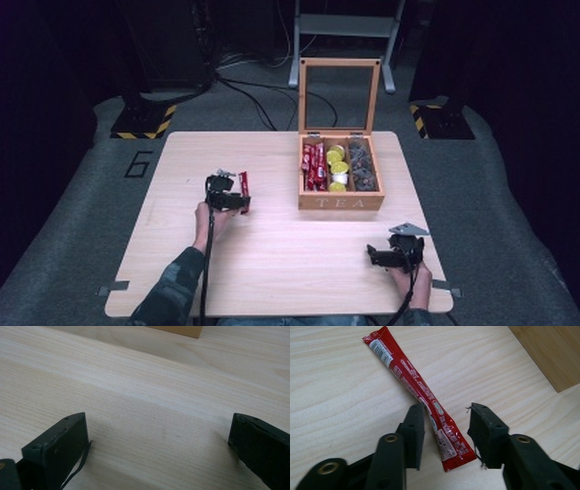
- depth to the red stick sachet seen at 416,391: 123 mm
- more distant: point 435,464 or point 537,362: Point 537,362
- point 389,406 z distance from camera: 129 mm
- sensor-to-point 302,383 distance: 121 mm
- foreground pick, point 571,418 vs point 345,456: Point 345,456
